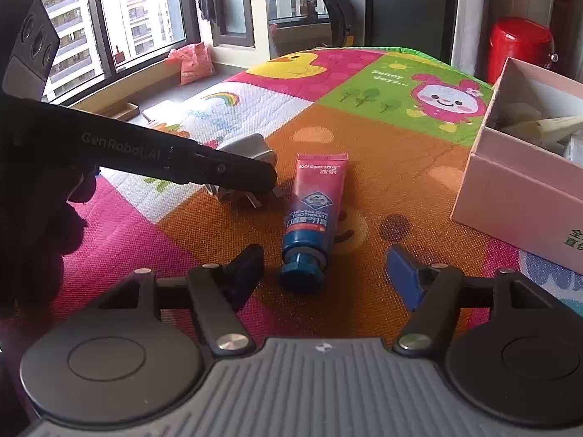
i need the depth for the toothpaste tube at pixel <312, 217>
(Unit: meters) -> About 0.167 meters.
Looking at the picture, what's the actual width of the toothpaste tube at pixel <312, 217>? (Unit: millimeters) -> About 28 millimeters.
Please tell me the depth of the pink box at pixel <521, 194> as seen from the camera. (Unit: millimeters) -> About 144 millimeters.
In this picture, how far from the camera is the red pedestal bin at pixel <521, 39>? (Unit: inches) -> About 32.1 inches.
